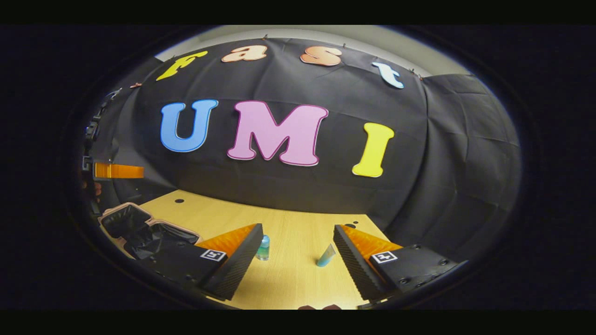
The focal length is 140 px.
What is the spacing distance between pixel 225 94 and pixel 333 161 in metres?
0.60

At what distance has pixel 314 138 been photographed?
0.54 meters

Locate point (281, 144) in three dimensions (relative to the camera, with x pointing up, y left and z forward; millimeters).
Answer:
(152, 65, 539)

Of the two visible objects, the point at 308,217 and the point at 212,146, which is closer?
the point at 212,146

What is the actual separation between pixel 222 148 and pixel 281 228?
45.8 cm

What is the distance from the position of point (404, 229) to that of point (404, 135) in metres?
0.62

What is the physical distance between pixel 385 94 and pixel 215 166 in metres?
0.93

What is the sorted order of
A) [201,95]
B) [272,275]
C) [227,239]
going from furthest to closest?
[201,95] → [272,275] → [227,239]

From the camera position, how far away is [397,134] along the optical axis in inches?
21.17

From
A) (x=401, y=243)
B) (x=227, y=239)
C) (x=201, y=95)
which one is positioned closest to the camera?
(x=227, y=239)

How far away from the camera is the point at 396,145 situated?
0.56 metres

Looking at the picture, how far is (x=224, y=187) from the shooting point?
0.61 m

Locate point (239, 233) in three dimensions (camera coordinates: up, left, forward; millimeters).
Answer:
(-60, 57, 118)

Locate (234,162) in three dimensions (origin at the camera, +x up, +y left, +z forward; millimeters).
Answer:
(79, 276, 561)

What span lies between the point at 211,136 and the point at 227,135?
0.09 meters

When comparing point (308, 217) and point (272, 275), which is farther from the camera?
point (308, 217)

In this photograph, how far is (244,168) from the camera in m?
0.57

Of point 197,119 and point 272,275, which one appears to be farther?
point 197,119

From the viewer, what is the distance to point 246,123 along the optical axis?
499 mm

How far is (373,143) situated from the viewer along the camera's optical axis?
0.56 metres

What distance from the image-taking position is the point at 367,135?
1.777ft

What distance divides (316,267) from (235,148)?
579mm

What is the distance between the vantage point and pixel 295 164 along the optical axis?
22.80 inches
